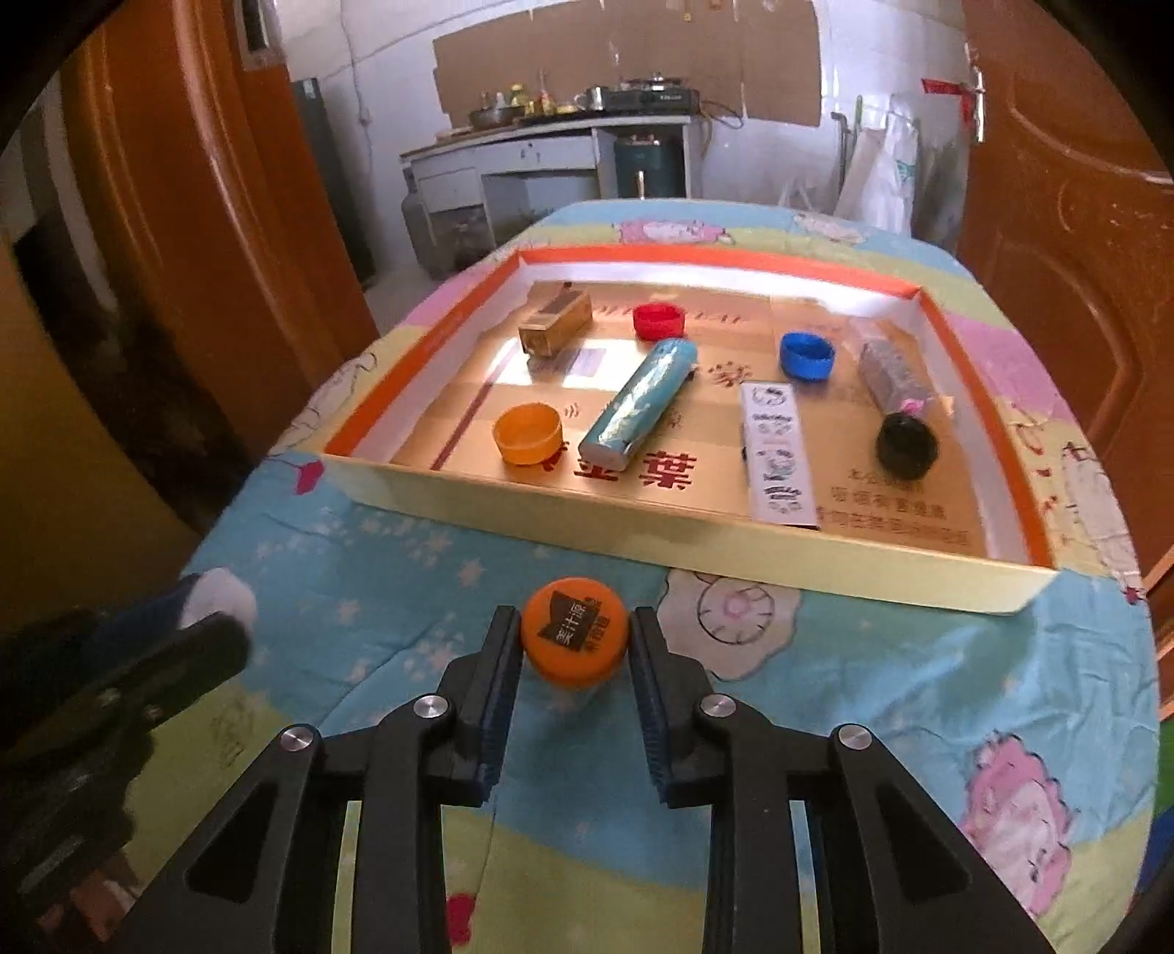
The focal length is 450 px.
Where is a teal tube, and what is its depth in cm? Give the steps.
Pixel: (639, 404)
Edge pixels: (621, 389), (661, 418)
Span in pixels = sqrt((661 - 621)**2 + (418 - 389)**2) = 49 px
Physical span ~ 2.2 cm
Depth = focal length * physical span / span in pixels = 450 * 2.2 / 49 = 20.2 cm
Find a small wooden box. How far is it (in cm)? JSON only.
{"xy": [556, 323], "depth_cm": 23.8}
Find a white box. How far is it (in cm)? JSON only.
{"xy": [776, 456], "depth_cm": 16.2}
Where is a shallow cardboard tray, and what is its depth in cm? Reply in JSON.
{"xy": [705, 547], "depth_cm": 13.9}
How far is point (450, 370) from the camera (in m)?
0.252
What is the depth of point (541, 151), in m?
1.308
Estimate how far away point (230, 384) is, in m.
0.216
